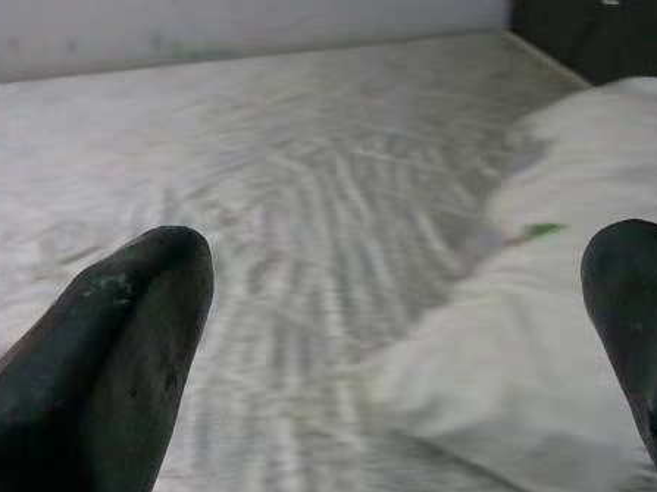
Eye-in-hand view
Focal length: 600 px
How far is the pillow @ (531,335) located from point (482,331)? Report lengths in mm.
Approximately 35 mm.
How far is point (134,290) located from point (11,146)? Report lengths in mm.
Approximately 1114 mm.
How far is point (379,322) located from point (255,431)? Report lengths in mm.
Approximately 172 mm.
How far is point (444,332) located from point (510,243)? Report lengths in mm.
Approximately 121 mm.
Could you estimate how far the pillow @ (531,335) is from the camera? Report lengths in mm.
420 mm.
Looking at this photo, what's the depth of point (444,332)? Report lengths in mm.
Somewhere near 455 mm.
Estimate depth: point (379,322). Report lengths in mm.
Around 623 mm.
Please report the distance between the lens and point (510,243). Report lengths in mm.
Estimated at 523 mm.
